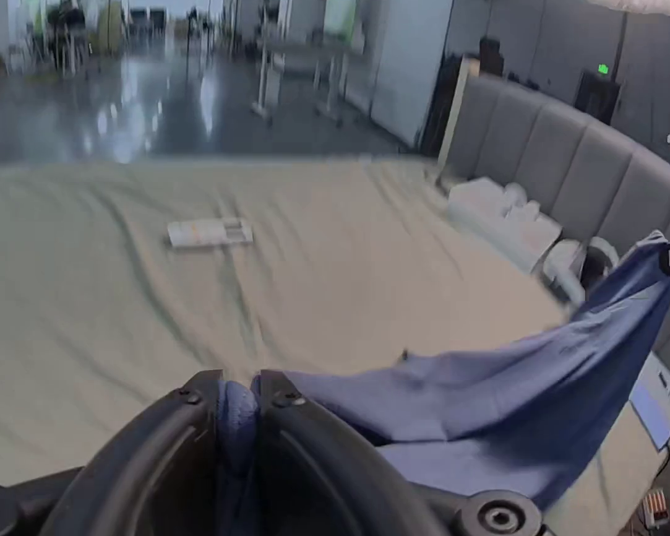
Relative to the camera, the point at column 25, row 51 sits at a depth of 3376 mm.
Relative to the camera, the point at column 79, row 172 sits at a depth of 684 mm.
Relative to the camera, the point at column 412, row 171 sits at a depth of 1117 mm.
